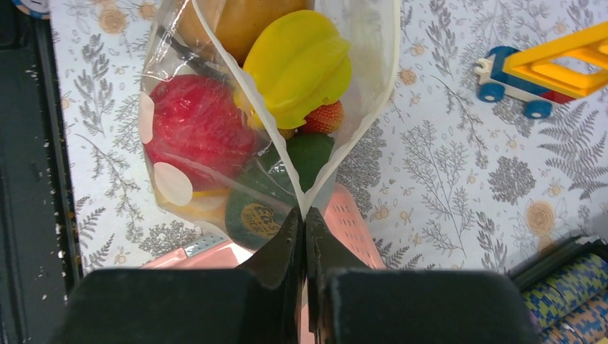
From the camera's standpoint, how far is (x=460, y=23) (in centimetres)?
38.5

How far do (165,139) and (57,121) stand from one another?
0.243 metres

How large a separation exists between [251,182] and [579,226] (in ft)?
1.425

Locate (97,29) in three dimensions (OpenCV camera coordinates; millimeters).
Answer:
(-227, -158, 332)

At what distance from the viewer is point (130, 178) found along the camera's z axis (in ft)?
1.067

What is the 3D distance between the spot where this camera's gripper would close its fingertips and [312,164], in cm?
3.4

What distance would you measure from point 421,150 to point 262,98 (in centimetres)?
25.7

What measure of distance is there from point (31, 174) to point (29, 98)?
7.9cm

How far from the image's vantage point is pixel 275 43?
0.160 meters

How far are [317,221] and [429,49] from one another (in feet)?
1.124

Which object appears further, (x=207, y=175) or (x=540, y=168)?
(x=540, y=168)

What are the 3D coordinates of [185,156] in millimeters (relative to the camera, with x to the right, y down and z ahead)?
(-67, -10, 170)

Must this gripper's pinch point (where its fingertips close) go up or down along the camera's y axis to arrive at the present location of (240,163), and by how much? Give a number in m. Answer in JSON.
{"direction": "up", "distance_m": 0.025}

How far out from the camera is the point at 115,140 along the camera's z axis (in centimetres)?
32.6

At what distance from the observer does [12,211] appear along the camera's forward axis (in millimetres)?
308

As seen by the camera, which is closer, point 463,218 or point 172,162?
point 172,162

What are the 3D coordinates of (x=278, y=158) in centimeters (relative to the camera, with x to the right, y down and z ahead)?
(-1.5, -0.9, 16.5)

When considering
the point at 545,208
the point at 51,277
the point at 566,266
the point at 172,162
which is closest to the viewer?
the point at 172,162

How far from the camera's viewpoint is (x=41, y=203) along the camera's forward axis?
12.29 inches

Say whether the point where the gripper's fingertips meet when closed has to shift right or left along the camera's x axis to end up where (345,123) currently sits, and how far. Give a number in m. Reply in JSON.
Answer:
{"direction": "right", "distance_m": 0.024}

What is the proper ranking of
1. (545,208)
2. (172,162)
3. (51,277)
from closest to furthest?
(172,162)
(51,277)
(545,208)

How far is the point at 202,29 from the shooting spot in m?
0.164

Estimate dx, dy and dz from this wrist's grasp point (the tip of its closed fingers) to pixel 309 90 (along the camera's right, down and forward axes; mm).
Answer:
(2, -63, 13)

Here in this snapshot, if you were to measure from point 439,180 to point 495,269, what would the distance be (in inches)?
4.94

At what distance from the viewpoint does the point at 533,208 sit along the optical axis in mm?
379

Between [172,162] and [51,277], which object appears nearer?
[172,162]

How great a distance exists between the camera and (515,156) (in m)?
0.381
